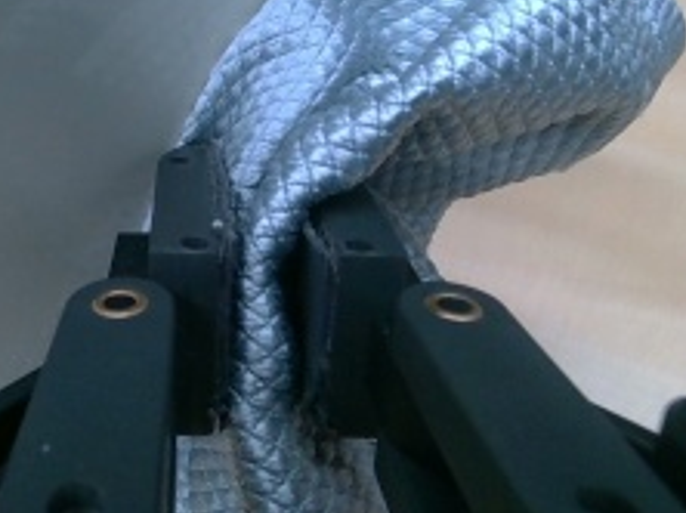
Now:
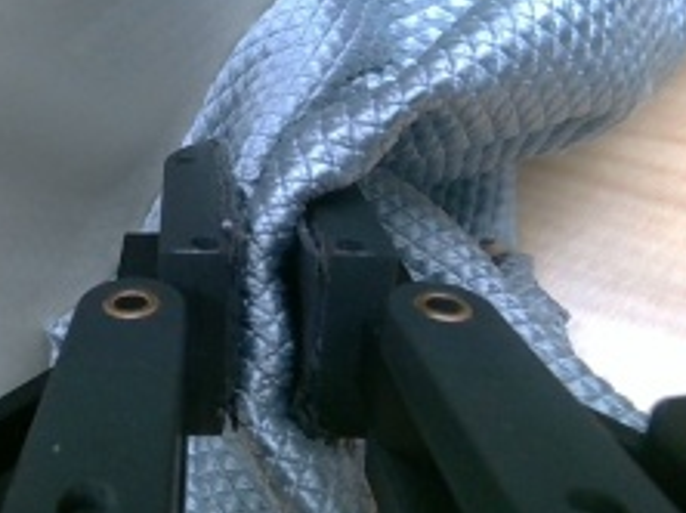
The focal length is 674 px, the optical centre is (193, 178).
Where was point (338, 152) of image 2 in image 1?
moved
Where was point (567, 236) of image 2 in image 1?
hidden
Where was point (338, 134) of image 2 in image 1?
moved
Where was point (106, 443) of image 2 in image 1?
on the gripper
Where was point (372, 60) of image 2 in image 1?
moved
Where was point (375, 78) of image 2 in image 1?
moved
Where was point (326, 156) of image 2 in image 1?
moved
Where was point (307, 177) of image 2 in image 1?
moved
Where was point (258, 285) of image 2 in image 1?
moved
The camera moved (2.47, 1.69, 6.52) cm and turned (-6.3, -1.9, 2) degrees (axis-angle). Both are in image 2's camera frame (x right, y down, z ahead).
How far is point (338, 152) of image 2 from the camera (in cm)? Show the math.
Same point in image 1: it moved, so can't triangulate
Depth by eye ≈ 8.9 cm
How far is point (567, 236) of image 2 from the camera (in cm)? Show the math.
Same point in image 1: hidden, so can't triangulate
Depth by eye ≈ 12.8 cm
